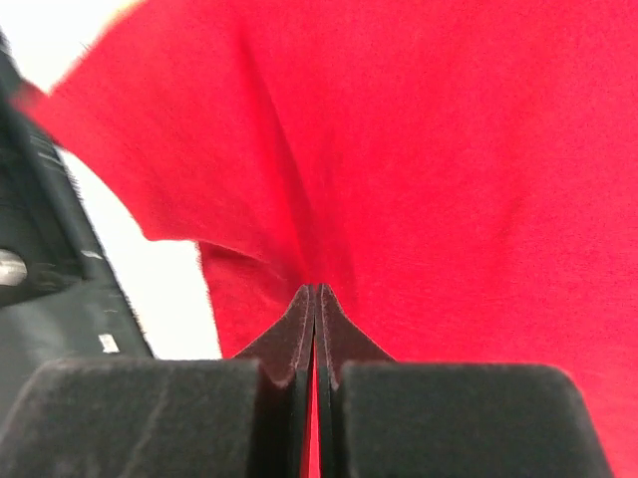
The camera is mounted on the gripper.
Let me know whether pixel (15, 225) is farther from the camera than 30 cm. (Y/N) N
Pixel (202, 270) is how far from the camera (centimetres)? ~18.2 cm
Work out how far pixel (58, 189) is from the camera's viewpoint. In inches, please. ~7.1 in
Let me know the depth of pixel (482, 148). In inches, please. ~6.0 in
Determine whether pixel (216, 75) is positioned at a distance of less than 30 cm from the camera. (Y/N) Y
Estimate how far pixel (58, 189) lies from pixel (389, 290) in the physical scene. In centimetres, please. ~16.1 cm
